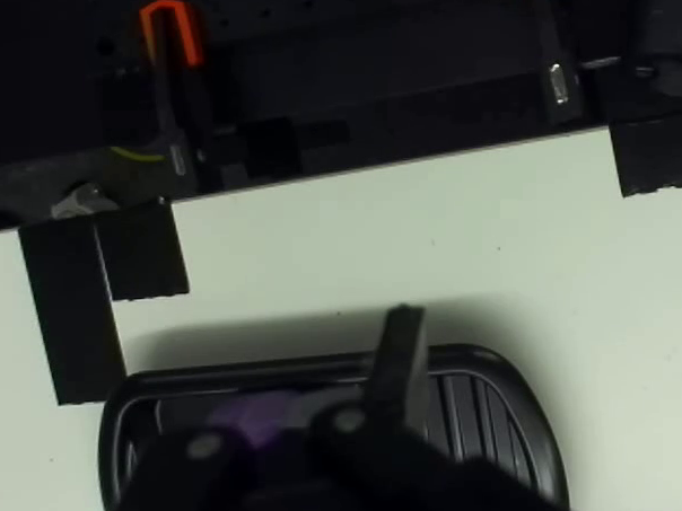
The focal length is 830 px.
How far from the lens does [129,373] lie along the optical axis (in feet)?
1.68

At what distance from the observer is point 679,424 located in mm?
402

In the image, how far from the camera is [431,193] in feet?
1.39

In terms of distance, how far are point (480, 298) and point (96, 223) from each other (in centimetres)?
22.3

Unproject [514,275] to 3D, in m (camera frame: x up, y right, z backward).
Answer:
(-0.011, 0.089, -0.417)

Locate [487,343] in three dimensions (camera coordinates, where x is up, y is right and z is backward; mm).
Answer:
(-46, 77, -430)

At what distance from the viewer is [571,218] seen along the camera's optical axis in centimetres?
40.1

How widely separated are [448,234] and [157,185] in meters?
0.20

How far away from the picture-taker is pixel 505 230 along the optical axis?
41.4cm

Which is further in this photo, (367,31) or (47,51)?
(47,51)

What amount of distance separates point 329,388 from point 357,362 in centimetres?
2.4

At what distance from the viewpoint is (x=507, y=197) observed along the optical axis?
410mm

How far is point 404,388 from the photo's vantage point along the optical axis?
12.8 centimetres

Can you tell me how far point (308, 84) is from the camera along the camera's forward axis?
0.48 m

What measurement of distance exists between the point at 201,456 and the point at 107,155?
505mm

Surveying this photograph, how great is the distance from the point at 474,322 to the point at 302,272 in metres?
0.10

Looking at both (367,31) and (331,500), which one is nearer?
(331,500)

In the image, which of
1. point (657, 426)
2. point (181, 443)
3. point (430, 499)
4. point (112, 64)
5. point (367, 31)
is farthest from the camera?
point (112, 64)

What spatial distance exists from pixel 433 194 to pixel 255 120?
129 millimetres

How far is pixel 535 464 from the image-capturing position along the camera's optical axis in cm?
40.2

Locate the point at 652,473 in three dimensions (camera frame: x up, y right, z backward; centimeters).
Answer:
(-11.4, 16.0, -41.2)

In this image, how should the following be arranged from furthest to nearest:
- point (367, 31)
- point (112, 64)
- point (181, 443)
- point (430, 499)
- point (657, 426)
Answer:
1. point (112, 64)
2. point (367, 31)
3. point (657, 426)
4. point (181, 443)
5. point (430, 499)

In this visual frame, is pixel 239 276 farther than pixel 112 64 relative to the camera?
No
